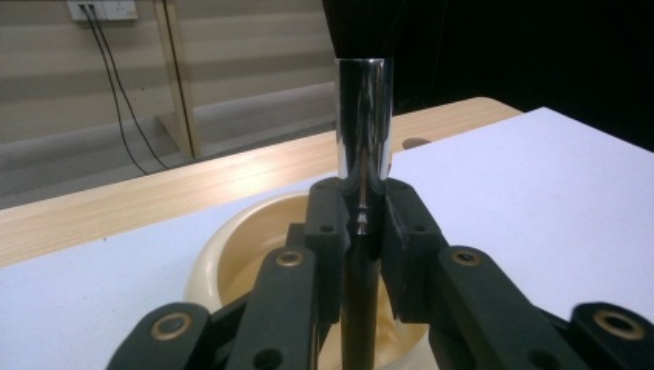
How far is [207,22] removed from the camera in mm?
1217

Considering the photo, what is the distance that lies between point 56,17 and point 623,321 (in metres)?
1.324

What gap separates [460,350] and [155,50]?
1.350 m

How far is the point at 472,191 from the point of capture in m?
0.330

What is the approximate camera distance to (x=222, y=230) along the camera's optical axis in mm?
129

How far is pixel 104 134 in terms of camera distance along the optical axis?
124.0 centimetres

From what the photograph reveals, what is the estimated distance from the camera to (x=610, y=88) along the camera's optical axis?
2.681 feet

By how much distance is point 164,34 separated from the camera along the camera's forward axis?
114.5cm

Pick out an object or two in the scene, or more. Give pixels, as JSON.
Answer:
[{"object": "brush handle", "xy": [364, 131]}]

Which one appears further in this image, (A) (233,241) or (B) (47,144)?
(B) (47,144)

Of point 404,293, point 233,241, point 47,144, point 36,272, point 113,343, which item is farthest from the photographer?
point 47,144

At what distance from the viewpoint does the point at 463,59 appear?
1235 millimetres

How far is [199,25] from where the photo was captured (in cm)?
120.6

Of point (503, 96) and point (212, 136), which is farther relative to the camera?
point (212, 136)

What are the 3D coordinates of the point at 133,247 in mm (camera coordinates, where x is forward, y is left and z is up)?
(238, 139, -45)

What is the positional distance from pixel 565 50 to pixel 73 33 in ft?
4.621

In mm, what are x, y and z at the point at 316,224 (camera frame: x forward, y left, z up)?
(80, 2, -9)
